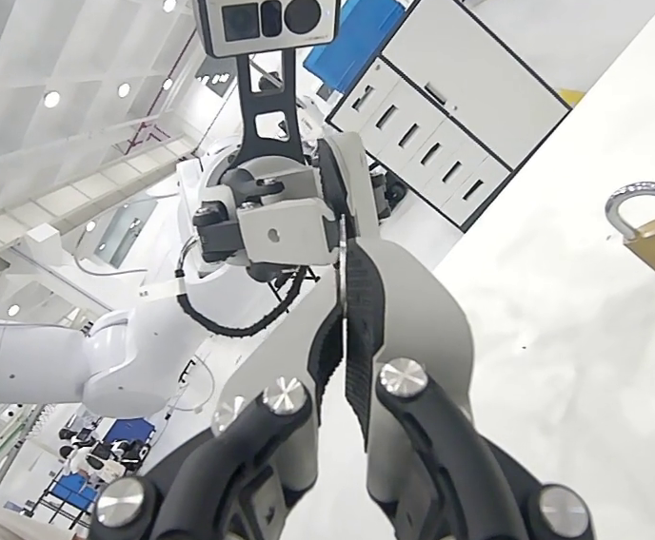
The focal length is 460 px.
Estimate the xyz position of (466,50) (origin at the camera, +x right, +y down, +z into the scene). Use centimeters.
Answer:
(53.4, -82.6, 167.9)

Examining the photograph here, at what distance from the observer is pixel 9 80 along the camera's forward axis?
397.9cm

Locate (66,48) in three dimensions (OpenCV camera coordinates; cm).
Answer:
(-258.5, -223.6, 438.1)

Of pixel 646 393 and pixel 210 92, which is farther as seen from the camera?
pixel 210 92

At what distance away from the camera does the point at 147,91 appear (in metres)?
6.030

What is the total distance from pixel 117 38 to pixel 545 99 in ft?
16.362

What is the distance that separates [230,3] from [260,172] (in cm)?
7.7

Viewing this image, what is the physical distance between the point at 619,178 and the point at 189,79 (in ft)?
20.850

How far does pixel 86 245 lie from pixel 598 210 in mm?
6263

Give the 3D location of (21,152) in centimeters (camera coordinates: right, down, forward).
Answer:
(-310.6, -121.7, 449.8)

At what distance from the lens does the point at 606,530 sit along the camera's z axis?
0.201 m

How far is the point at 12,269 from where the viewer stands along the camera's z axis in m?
4.875

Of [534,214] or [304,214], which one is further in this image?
[534,214]

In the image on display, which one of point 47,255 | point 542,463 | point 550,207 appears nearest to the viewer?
point 542,463

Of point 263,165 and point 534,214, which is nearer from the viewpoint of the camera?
point 263,165

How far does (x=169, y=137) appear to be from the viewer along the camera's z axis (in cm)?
615.8

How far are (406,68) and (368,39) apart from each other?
0.257 metres

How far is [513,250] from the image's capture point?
16.29 inches

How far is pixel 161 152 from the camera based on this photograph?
6.377m

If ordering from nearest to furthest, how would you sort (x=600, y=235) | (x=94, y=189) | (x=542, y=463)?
(x=542, y=463)
(x=600, y=235)
(x=94, y=189)

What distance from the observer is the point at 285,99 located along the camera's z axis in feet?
0.856

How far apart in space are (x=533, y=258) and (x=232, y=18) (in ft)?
0.981

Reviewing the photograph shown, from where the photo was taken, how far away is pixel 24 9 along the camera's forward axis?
143.74 inches
